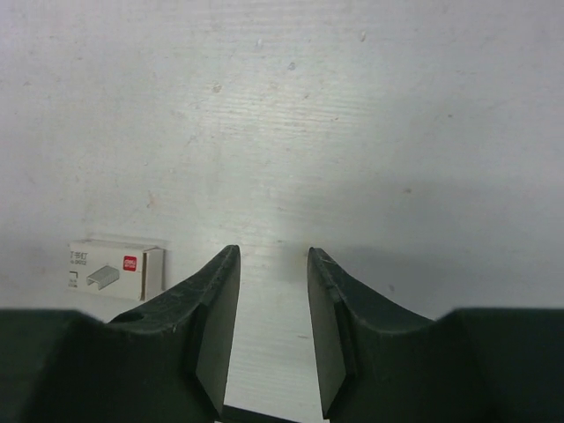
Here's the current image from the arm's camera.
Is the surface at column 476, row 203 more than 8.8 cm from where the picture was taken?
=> Yes.
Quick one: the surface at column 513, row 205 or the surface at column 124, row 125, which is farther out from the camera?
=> The surface at column 124, row 125.
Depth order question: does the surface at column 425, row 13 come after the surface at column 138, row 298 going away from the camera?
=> No.
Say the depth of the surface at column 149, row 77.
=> 19.9 cm.
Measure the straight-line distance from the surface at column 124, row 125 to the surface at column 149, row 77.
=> 3.2 cm.
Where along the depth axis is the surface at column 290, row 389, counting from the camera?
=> 20.7 cm.
